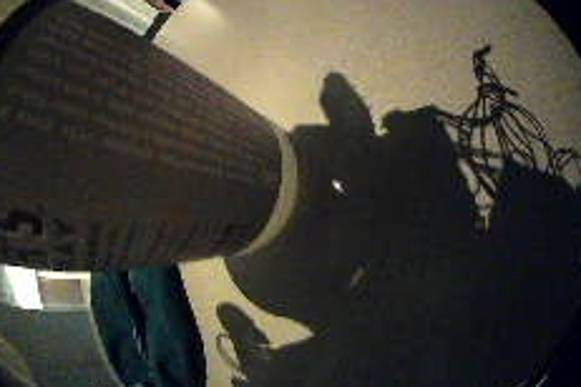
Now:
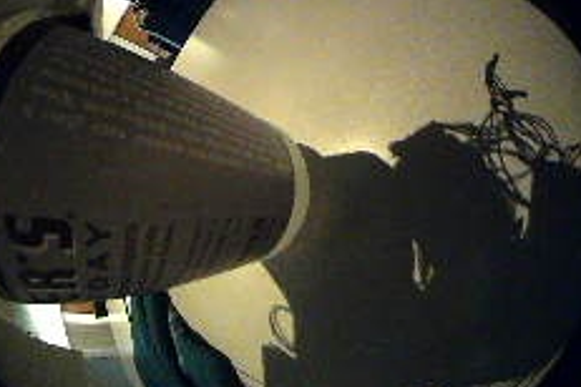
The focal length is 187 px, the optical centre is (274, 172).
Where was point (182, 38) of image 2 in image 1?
out of view
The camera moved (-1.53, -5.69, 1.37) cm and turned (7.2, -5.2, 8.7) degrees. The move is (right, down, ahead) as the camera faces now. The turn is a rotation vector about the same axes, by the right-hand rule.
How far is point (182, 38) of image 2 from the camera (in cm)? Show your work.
Same point in image 1: out of view, so can't triangulate
Estimated depth ≈ 152.6 cm
